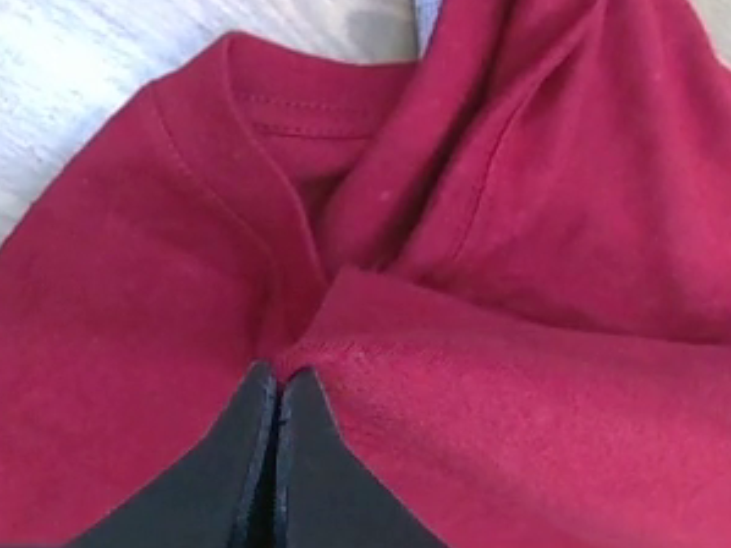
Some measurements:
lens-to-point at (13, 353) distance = 24.0 centimeters
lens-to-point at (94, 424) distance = 24.6 centimeters
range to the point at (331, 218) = 25.7 centimeters
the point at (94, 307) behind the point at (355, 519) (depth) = 15.6 centimeters
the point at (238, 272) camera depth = 25.2 centimeters
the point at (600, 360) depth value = 27.7 centimeters
